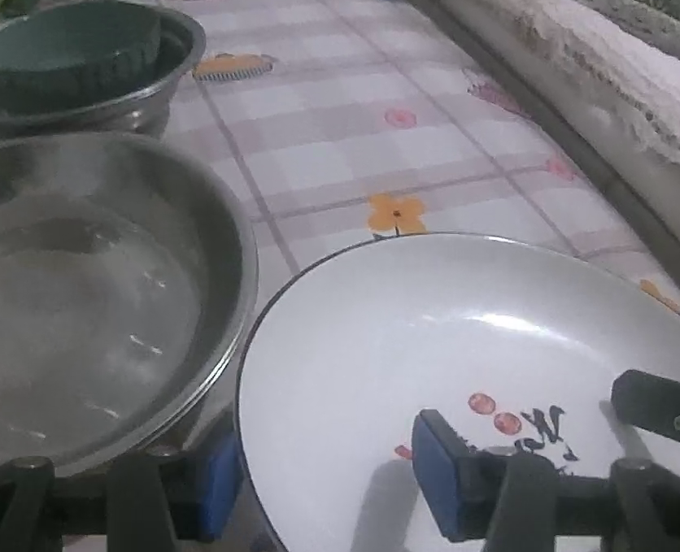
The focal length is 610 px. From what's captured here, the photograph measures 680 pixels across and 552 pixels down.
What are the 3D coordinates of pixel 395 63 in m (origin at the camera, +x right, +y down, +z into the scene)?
(0.044, -0.165, 0.451)

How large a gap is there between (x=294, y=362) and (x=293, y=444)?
2.5 cm

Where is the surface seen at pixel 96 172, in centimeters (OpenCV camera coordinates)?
(-12.0, -5.1, 28.0)

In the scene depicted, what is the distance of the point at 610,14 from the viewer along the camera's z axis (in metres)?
0.508

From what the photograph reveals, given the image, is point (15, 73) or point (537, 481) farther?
point (15, 73)

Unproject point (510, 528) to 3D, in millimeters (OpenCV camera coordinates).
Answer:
(23, 35, 76)

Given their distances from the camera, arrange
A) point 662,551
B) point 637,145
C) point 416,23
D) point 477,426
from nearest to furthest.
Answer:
point 662,551
point 477,426
point 637,145
point 416,23

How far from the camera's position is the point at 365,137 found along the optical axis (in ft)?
1.209

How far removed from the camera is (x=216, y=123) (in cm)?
36.8

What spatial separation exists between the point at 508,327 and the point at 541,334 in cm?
1.3

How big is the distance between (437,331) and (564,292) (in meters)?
0.053

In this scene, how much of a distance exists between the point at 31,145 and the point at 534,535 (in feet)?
0.941

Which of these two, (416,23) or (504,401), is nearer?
(504,401)

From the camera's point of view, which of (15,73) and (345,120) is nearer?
(15,73)

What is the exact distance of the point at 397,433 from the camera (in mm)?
173

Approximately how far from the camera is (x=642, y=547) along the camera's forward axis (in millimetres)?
65

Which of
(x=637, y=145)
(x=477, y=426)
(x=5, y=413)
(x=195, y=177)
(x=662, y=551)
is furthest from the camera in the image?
(x=637, y=145)

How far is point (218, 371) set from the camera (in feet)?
0.648

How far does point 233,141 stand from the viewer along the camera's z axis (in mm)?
354

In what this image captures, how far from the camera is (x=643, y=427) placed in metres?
0.182

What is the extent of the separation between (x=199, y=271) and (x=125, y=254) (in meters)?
0.042

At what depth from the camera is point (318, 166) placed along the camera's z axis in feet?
1.128

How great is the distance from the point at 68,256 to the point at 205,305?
0.079 metres
